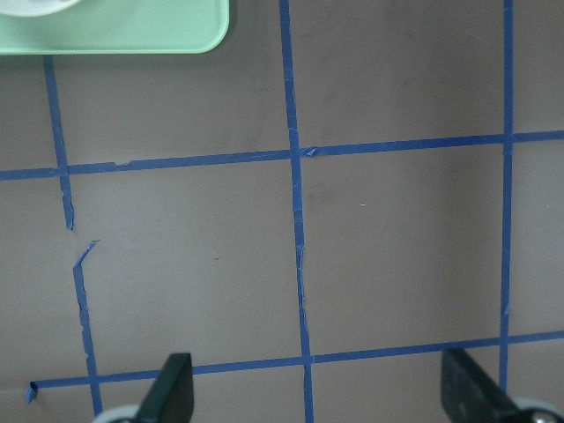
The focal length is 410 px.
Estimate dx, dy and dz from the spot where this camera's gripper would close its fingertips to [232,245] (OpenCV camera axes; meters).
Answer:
(-0.068, -0.022, 0.290)

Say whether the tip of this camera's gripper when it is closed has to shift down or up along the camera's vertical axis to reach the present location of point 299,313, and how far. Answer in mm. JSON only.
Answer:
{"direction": "down", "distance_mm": 57}

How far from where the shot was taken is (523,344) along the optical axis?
1.605 ft

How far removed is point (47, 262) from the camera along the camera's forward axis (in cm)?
44.1

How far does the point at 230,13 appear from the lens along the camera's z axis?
16.33 inches

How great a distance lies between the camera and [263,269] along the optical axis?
0.457 m

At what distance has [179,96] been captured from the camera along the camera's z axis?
1.391 ft

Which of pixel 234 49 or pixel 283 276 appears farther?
pixel 283 276

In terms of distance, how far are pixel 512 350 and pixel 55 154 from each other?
56.4 centimetres

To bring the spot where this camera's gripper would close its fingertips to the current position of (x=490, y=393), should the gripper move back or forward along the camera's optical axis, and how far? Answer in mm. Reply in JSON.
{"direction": "back", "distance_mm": 47}

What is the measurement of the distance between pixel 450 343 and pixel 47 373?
46.6 cm

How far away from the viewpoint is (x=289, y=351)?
47.3cm

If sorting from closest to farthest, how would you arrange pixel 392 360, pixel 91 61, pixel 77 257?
pixel 91 61 → pixel 77 257 → pixel 392 360

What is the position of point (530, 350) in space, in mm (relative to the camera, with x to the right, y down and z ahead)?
(298, 166, 491)

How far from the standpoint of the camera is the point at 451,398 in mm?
137

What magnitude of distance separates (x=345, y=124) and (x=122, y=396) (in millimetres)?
396

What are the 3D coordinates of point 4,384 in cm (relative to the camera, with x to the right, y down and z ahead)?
(-31.4, 19.4, 45.8)

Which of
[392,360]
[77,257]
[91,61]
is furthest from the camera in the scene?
[392,360]

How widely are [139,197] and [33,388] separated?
25.1 centimetres

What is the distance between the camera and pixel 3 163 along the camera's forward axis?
0.423m

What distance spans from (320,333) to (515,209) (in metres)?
0.264

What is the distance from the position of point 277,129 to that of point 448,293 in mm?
271

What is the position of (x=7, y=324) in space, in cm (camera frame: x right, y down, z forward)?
(-30.4, 12.3, 44.8)

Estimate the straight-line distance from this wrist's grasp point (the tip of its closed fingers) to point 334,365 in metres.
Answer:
0.344

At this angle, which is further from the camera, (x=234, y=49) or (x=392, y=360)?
(x=392, y=360)

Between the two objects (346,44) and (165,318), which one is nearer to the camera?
(346,44)

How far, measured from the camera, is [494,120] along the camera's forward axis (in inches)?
17.60
